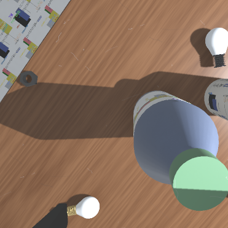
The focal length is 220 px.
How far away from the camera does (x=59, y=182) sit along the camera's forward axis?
35.7cm

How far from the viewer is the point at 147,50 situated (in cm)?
31.2

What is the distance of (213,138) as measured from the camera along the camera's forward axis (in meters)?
0.151

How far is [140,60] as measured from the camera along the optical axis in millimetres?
316

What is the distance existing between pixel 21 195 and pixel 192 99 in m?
0.302

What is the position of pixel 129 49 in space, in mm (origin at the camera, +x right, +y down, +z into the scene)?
(23, -93, 315)

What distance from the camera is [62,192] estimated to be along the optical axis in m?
0.360

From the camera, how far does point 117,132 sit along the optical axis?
0.336m

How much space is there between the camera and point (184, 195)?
110mm

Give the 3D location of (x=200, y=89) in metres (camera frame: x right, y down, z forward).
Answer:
(0.129, -0.037, 0.314)

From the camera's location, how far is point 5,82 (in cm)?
111.7

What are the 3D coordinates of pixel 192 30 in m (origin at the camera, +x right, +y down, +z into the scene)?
(0.111, -0.120, 0.302)

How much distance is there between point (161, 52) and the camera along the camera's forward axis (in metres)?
0.311

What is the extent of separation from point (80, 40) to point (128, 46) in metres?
0.068
